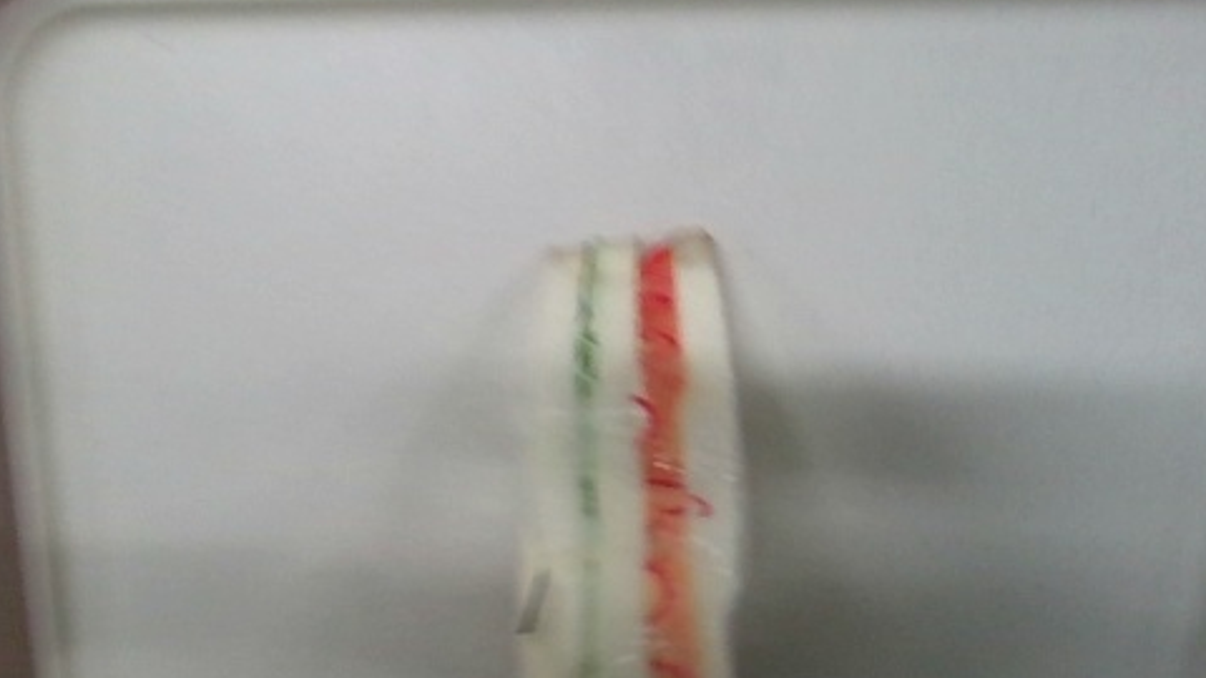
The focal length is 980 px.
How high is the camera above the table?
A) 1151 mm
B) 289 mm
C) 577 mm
B) 289 mm
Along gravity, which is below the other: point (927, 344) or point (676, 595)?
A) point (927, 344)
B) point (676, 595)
A) point (927, 344)
